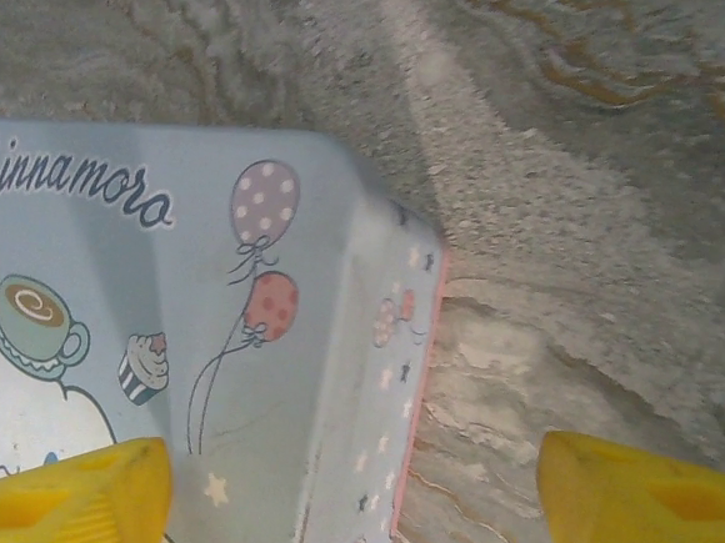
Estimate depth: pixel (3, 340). roughly 0.12 m
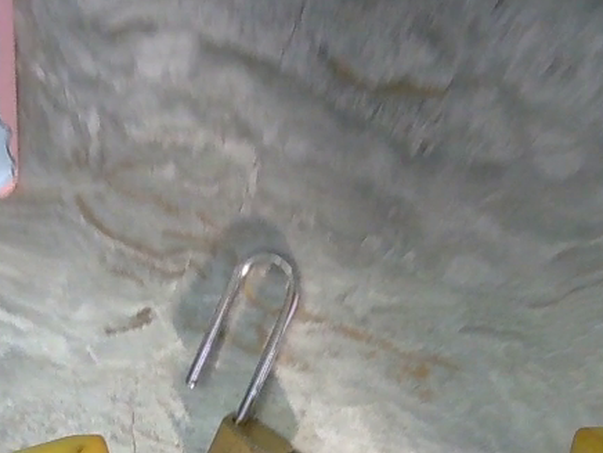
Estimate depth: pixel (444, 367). roughly 0.15 m
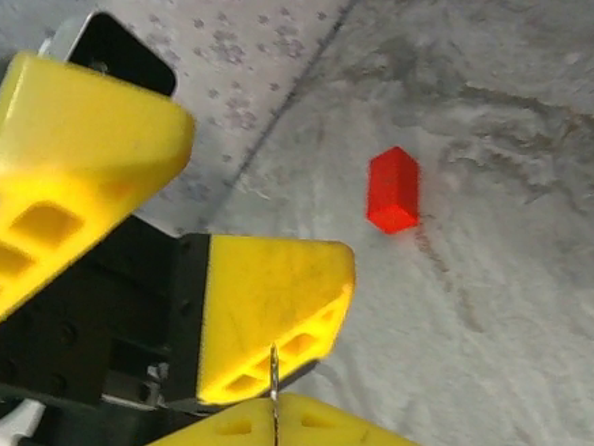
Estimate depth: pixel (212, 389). roughly 0.16 m
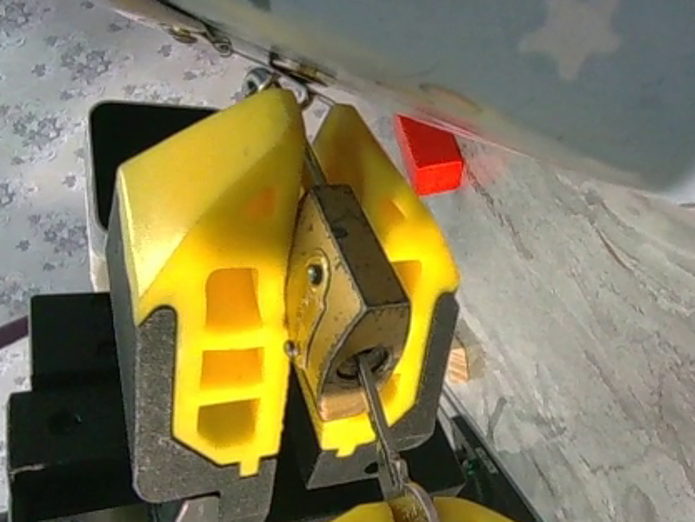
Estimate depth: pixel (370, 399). roughly 0.10 m
